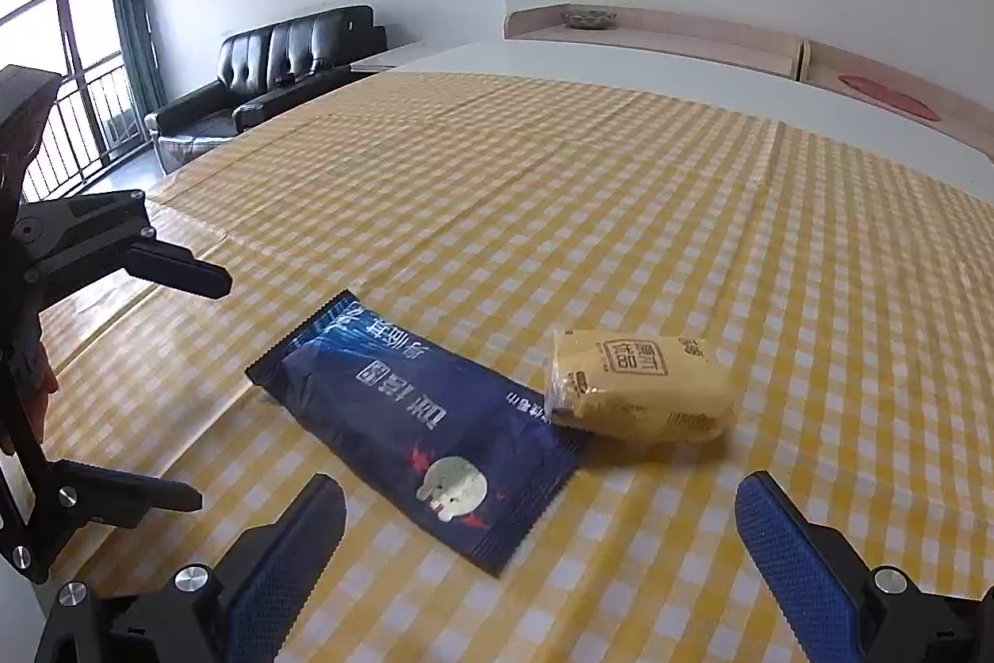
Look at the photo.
- Is the right half of the image free of the part of the cloth located at column 849, row 310?
1) no
2) yes
- 1
- If the packet located at column 639, row 385 were moved slightly leftward in the frame, would it get farther from the wrapper in the image?
1) yes
2) no
- 2
- To have a horizontal scan of the image reach the wrapper before the packet located at column 639, row 385, should it begin at the left or right edge?
1) left
2) right
- 1
- To set a sponge in the opposite half of the image from the part of the cloth located at column 849, row 310, should the robot put it in the right or left half?
1) right
2) left
- 2
